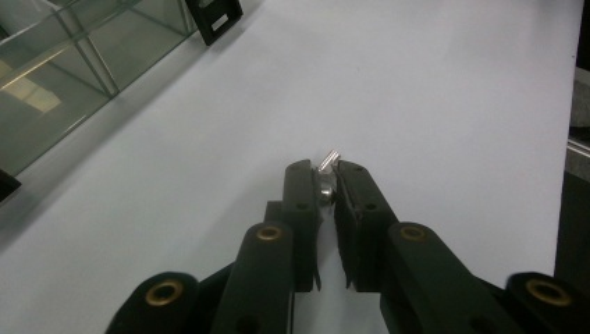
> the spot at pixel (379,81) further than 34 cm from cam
No
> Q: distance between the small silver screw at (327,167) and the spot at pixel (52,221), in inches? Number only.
3.8
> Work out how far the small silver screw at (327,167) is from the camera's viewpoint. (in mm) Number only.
108
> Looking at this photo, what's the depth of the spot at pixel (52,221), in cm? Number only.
10.2
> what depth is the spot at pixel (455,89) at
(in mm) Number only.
153
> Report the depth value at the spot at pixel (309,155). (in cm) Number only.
12.5
